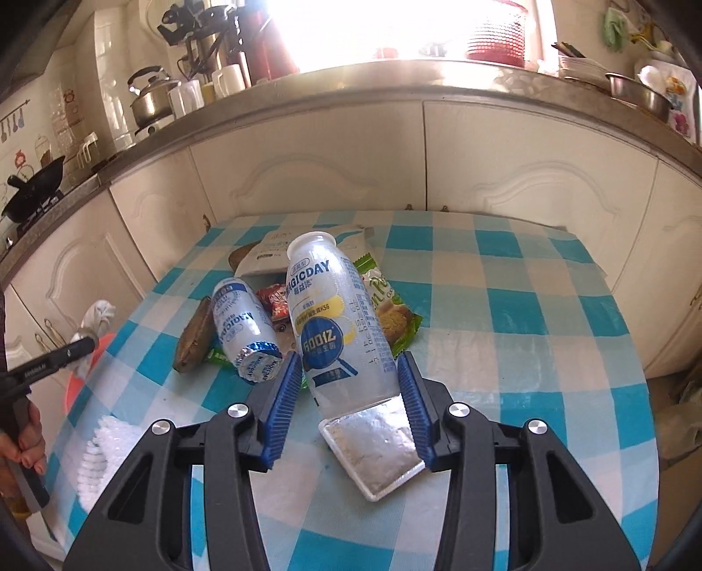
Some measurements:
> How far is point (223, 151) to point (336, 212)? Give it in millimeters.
227
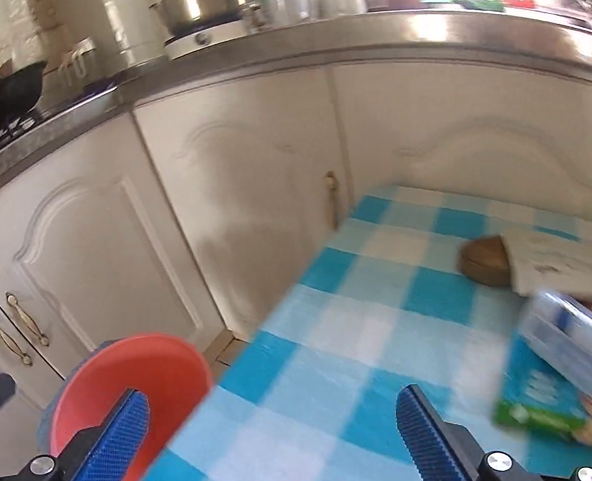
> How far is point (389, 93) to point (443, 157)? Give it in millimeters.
97
